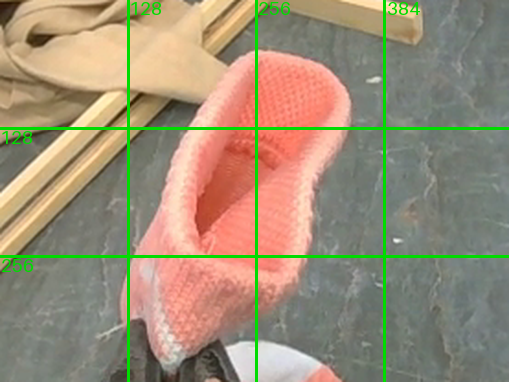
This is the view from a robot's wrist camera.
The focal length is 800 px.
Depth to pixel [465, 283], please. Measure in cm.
Estimated at 45.2 cm.

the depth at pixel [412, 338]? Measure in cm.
Depth: 43.5 cm.

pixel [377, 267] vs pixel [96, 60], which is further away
Farther: pixel [96, 60]

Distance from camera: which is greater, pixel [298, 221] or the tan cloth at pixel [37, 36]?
The farther one is the tan cloth at pixel [37, 36].

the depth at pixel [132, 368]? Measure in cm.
That's 11.4 cm.

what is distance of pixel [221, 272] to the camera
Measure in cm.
It's about 10.9 cm away.

